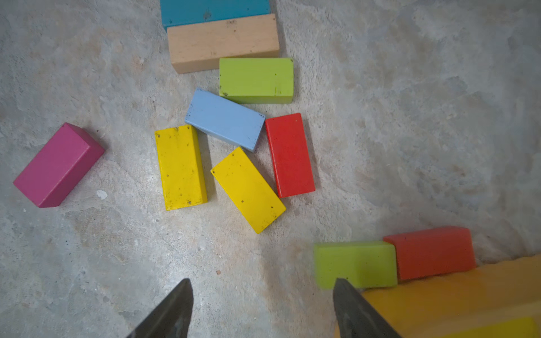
To line the gripper up with the yellow building block located at <436, 306>, it needs to move 103 mm right.
The end effector reaches the lime-green block located at <256, 80> with its fingertips after moving 7 mm left, 85 mm up and 111 mm forward.
For the fingertips to be even with the pink block located at <53, 173>, the arm must advance 73 mm.
Relative to the gripper, the pink block located at <53, 173> is on the left.
The along-axis distance from the fingertips to the yellow building block located at <436, 306> works out to 7 mm.
